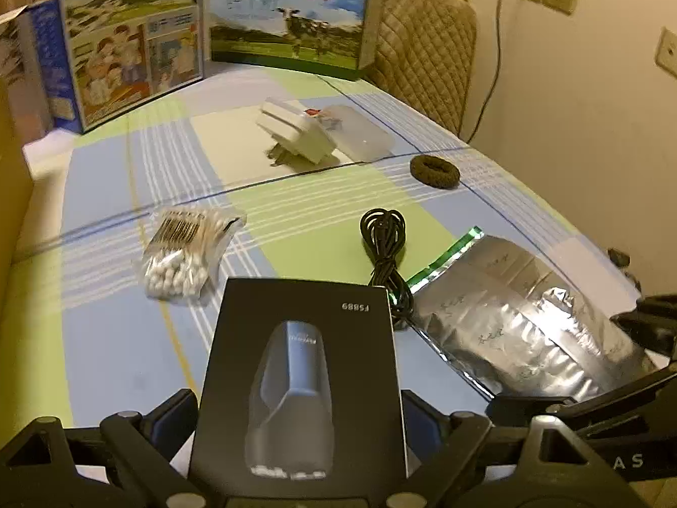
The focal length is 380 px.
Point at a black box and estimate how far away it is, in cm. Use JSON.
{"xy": [302, 404], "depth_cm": 13.4}
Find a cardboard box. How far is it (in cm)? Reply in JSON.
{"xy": [115, 47], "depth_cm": 34.3}
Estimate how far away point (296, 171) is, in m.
0.335
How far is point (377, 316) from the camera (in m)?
0.164
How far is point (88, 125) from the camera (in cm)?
38.0
